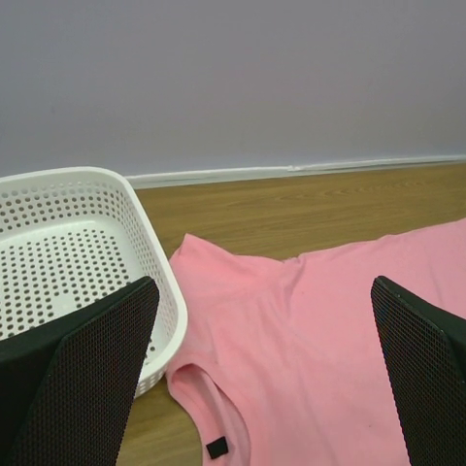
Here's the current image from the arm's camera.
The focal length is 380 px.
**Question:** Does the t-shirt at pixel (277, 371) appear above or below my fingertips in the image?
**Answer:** below

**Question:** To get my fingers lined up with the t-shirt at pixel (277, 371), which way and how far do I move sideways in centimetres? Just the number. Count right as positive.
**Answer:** 0.4

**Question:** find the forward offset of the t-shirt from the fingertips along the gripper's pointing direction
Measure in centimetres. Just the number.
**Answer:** 7.9

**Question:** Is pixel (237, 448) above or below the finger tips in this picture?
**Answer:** below

